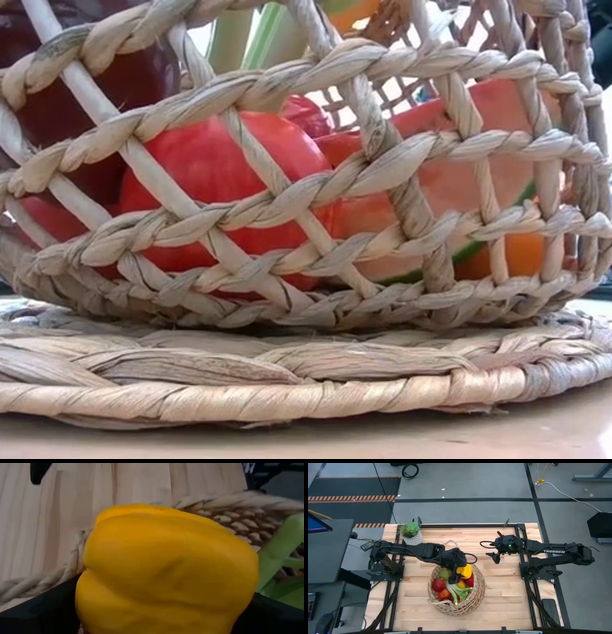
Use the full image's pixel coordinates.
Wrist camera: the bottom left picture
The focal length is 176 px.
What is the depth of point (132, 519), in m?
0.069
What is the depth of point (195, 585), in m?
0.064
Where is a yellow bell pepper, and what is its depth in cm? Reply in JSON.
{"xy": [166, 580], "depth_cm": 6.4}
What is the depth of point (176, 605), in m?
0.067
